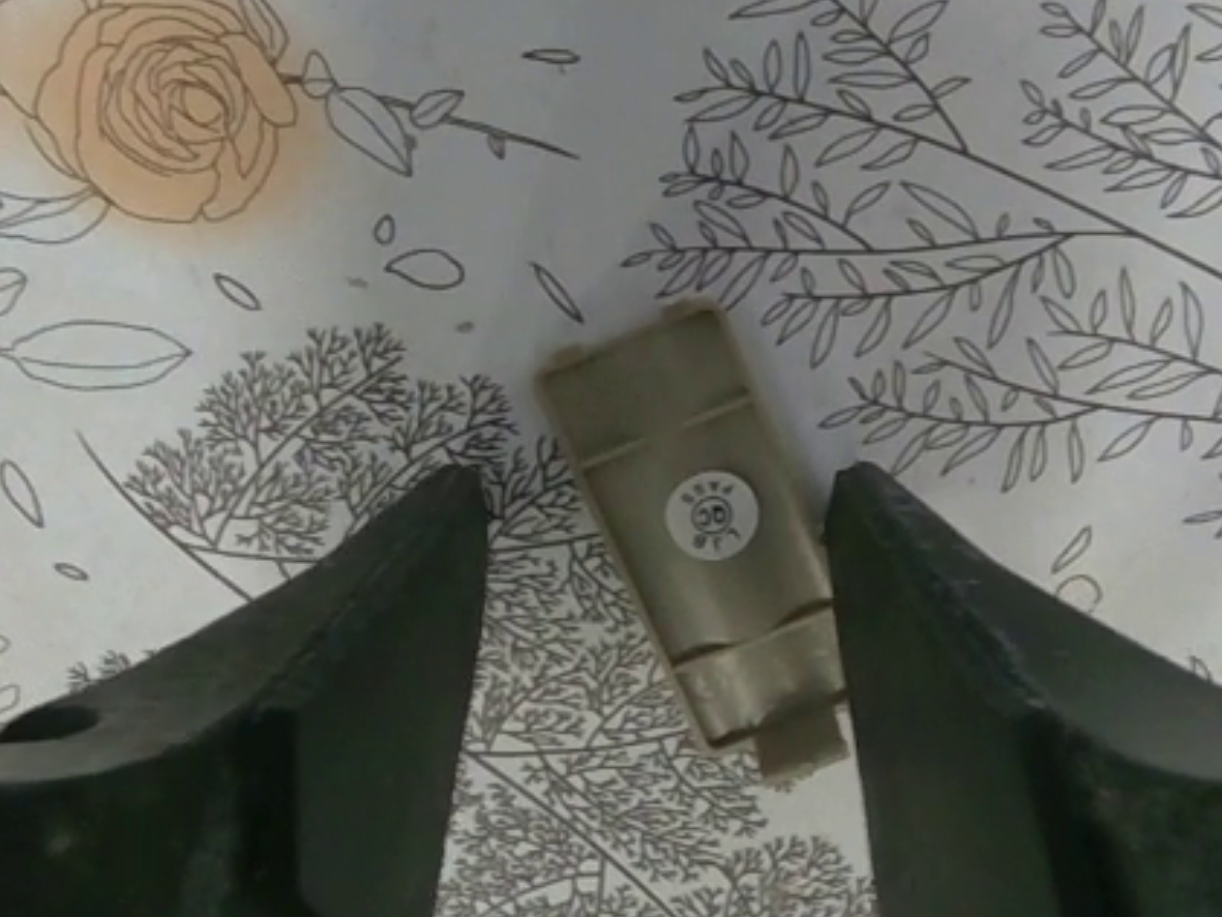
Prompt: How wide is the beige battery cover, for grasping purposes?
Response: 0.9 inches.

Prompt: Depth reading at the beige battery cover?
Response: 5.9 inches.

